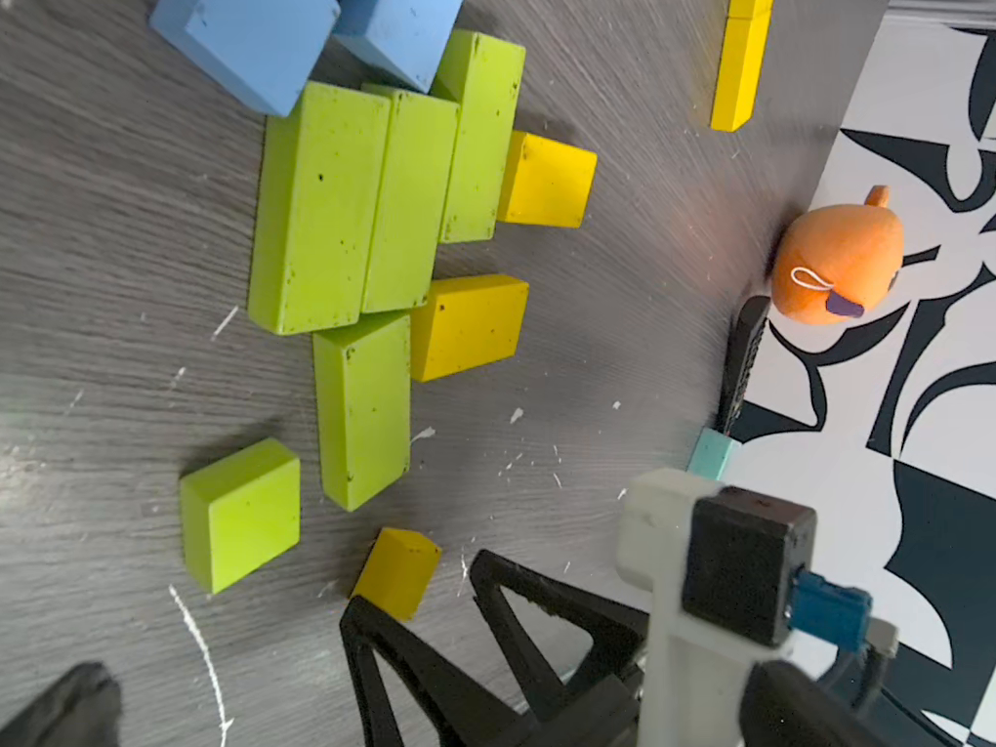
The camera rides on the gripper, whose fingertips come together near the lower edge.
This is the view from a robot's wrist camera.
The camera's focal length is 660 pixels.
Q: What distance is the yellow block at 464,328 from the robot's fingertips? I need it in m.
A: 0.153 m
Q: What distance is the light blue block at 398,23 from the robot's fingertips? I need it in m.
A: 0.146 m
